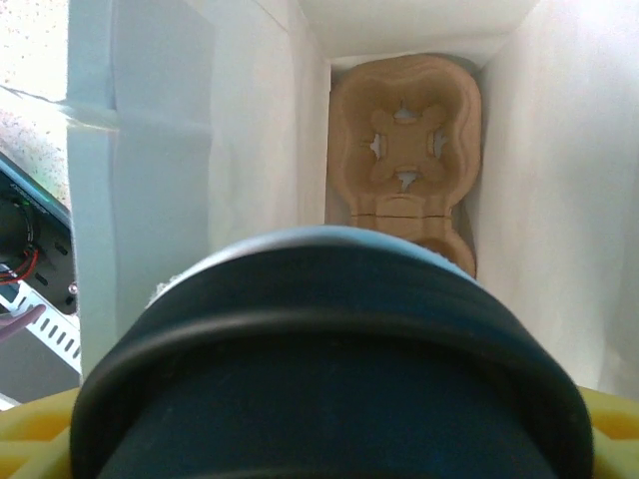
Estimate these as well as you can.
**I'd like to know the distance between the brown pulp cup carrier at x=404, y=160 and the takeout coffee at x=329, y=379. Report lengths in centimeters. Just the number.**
26.6

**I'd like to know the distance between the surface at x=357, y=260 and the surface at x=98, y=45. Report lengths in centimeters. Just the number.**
8.2

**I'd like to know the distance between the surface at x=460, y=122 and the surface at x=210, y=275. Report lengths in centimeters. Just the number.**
24.3

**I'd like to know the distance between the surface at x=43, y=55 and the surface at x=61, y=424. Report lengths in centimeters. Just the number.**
40.4

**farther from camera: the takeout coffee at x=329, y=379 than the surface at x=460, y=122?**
no

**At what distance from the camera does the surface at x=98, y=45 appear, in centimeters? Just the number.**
9.2

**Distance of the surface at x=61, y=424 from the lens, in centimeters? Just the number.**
7.2

